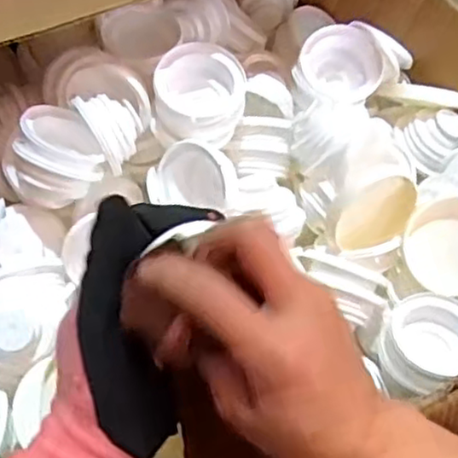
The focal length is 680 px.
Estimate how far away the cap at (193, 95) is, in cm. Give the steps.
Opposite edges: (215, 44), (216, 148)
True size ≈ 8.7 cm
Size in the image = √((216 − 215)² + (148 − 44)²) = 104 px
Distance from the camera = focal length × true size ÷ size in the image = 680 × 8.7 ÷ 104 = 56.9 cm
